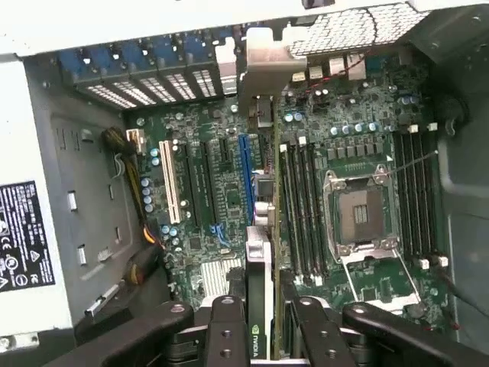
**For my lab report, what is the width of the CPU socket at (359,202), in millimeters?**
Looks like 76mm.

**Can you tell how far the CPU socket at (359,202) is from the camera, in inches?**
Roughly 12.9in.

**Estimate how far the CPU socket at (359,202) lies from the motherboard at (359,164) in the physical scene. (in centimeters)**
Best guess: 4.1cm.

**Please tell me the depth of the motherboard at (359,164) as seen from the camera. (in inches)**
Somewhere near 12.8in.

